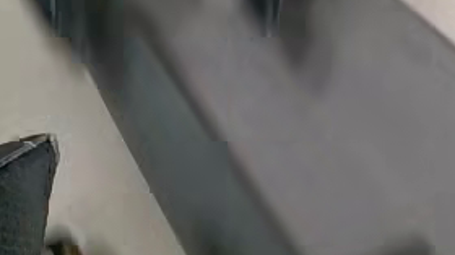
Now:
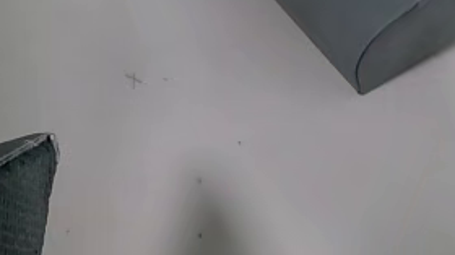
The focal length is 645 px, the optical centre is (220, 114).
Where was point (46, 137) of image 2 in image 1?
on the gripper
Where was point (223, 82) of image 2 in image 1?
out of view
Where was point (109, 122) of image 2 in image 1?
out of view
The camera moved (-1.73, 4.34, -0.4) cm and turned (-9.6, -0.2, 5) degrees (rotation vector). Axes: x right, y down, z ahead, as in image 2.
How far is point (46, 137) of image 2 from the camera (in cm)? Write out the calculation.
Same point in image 1: it moves with the camera, so can't triangulate
Depth by eye ≈ 9.8 cm
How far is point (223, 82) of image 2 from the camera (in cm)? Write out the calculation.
Same point in image 1: out of view, so can't triangulate
Depth by eye ≈ 17.9 cm
